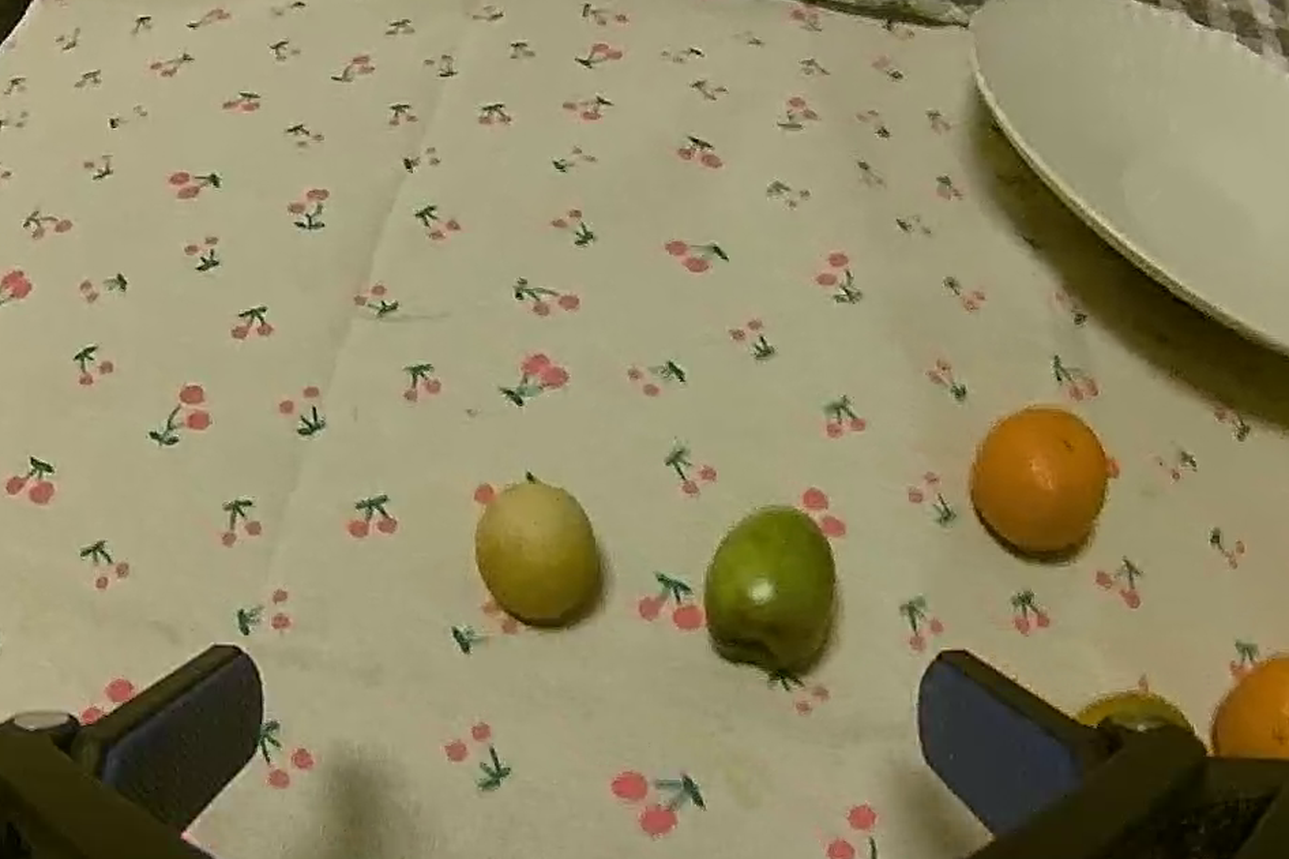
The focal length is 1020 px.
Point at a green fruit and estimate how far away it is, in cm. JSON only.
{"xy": [774, 576], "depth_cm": 19.8}
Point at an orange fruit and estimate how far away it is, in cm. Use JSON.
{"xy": [1038, 477], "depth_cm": 21.9}
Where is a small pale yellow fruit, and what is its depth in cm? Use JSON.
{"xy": [538, 563], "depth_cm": 20.2}
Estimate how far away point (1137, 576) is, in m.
0.23
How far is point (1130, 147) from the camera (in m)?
0.34
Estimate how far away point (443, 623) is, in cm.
20.8
